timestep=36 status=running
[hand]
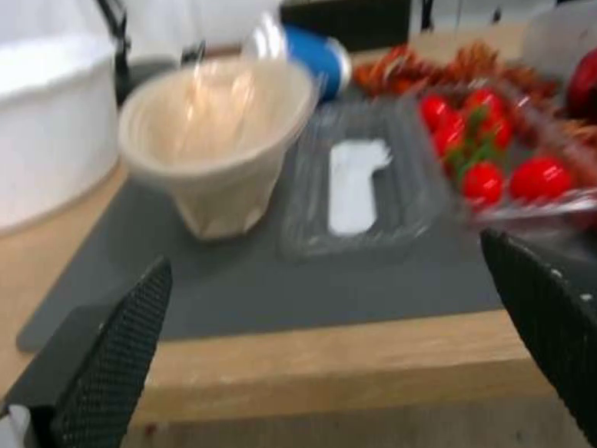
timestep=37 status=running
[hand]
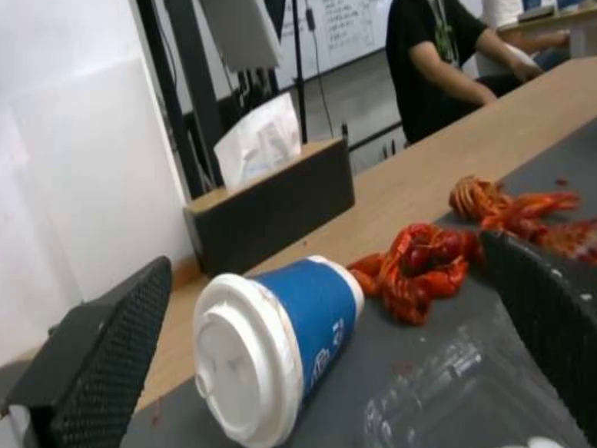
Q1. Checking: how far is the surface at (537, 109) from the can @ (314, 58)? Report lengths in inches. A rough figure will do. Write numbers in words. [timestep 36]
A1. nine inches

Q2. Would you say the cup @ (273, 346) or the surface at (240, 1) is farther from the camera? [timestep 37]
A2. the surface at (240, 1)

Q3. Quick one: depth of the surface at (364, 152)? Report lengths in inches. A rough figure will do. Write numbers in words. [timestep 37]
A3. one hundred twenty-six inches

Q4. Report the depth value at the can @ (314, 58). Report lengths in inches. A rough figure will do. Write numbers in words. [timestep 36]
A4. eighteen inches

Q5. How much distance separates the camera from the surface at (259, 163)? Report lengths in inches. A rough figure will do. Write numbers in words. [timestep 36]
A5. nine inches

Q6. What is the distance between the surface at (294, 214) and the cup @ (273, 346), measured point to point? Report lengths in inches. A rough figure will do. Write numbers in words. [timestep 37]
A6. twelve inches

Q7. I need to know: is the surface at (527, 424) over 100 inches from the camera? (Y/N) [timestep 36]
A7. N

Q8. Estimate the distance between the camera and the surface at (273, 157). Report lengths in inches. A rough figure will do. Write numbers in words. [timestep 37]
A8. twenty-one inches

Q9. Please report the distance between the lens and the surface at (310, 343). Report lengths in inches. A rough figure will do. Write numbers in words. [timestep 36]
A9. eight inches

